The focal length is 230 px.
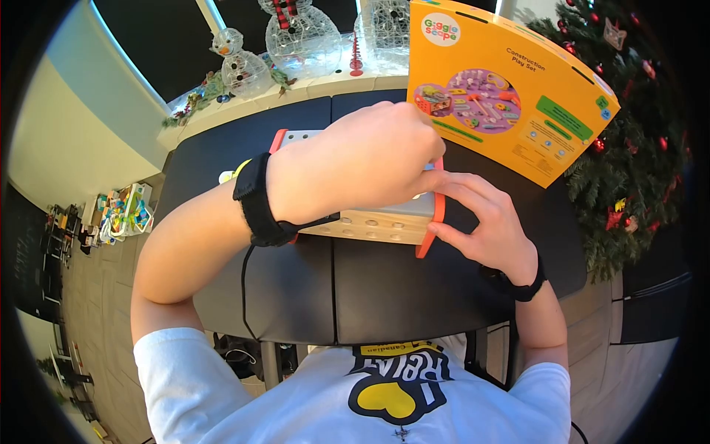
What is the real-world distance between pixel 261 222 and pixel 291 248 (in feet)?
0.99

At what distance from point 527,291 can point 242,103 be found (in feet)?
5.26

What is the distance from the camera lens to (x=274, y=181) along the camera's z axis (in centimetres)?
14.4

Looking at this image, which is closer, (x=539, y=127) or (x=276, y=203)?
(x=276, y=203)

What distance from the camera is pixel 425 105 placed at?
0.42 m

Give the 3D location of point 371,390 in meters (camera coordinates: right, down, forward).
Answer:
(0.025, 0.224, 0.230)

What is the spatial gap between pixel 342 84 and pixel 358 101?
28.40 inches

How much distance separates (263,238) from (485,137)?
473mm

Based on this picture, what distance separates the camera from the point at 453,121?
420 millimetres

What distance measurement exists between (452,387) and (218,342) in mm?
858

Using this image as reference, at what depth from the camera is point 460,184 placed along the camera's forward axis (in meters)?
0.23

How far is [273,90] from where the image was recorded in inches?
47.31

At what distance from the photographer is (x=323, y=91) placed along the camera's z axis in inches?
48.99

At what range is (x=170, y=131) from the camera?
53.82 inches

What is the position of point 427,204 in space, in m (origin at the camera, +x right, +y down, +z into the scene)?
(0.092, -0.015, 0.263)

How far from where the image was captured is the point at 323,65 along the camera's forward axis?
1116 millimetres

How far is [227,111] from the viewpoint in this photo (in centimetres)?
126.4

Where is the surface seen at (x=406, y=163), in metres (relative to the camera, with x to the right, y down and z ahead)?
(0.037, -0.036, 0.147)

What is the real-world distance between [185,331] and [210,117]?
1669 millimetres
